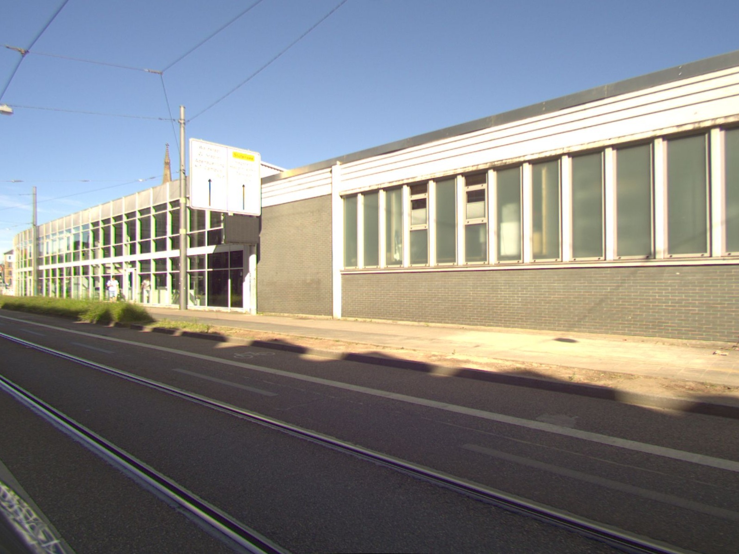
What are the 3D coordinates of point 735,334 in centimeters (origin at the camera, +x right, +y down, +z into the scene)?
(740, 113, 916)

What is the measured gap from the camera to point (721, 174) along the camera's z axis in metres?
9.37

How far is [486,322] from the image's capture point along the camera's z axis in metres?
13.0

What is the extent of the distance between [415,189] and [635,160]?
643cm

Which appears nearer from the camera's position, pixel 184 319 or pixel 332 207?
pixel 332 207

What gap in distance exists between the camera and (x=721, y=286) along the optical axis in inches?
368

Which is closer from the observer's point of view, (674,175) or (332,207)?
(674,175)

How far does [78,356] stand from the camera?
10.1 m

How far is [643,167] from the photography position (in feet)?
34.1

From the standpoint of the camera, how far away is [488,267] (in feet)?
42.3

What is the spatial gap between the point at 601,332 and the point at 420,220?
6240mm

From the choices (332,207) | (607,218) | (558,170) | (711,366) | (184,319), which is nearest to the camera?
(711,366)

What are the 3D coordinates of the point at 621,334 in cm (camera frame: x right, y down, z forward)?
(586, 128, 1059)

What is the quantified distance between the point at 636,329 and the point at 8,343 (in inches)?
647

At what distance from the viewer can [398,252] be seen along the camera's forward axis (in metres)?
15.3

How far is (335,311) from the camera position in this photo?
1694 centimetres

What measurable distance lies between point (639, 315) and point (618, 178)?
3.13 metres

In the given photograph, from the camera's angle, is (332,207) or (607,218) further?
(332,207)

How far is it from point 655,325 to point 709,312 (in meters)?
1.04

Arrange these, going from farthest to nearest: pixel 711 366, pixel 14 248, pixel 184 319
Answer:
1. pixel 14 248
2. pixel 184 319
3. pixel 711 366

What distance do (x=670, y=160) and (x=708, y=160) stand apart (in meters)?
0.69

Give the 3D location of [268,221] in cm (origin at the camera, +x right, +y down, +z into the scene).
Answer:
(-442, -236, 2020)

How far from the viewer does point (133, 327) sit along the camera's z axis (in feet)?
57.8
